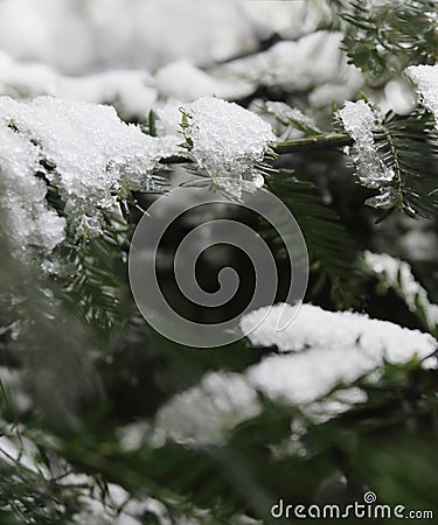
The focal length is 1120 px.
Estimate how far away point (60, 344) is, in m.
0.803
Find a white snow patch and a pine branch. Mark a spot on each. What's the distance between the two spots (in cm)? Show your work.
White snow patch: at (226, 137), depth ≈ 63.4 cm
Pine branch: at (289, 147), depth ≈ 66.1 cm
Difference across the image ≈ 3.7 cm
Depth difference = 66.1 − 63.4 = 2.7 cm
Total distance = √(difference across the image² + depth difference²) = √(3.7² + 2.7²) = 4.6 cm
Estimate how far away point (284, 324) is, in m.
0.751
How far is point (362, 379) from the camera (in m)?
0.724
